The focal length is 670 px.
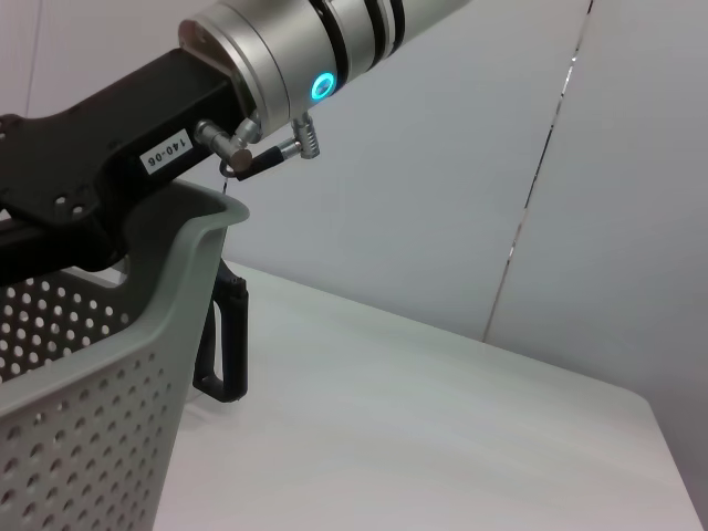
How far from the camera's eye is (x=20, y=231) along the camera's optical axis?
0.244 m

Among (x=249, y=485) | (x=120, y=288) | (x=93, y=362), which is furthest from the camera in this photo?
(x=249, y=485)

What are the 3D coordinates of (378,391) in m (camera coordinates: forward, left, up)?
(0.619, -0.030, -0.112)

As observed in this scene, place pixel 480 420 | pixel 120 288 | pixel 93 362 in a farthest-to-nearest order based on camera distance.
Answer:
pixel 480 420, pixel 120 288, pixel 93 362

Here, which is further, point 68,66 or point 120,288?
point 68,66

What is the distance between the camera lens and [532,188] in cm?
82.1

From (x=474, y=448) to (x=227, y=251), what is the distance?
481 millimetres

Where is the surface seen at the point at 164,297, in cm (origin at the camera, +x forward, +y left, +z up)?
(24.0, 6.5, -1.0)

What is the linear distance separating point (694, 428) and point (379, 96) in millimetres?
560

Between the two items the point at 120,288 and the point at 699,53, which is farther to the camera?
the point at 699,53

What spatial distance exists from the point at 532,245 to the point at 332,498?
49.5cm

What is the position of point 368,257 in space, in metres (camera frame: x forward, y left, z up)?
(0.879, -0.029, 0.017)

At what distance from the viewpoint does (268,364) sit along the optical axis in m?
0.616

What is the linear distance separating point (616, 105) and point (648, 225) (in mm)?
145

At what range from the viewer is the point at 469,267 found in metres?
0.856

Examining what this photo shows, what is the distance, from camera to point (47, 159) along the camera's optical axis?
0.835ft

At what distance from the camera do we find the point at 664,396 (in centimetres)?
83.3

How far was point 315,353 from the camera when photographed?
670 mm

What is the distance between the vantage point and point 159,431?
0.933ft

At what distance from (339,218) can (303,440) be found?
0.421 metres

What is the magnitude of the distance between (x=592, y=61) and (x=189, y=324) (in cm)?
66.3

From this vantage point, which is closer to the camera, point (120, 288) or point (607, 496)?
point (120, 288)

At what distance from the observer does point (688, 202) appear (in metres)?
0.787
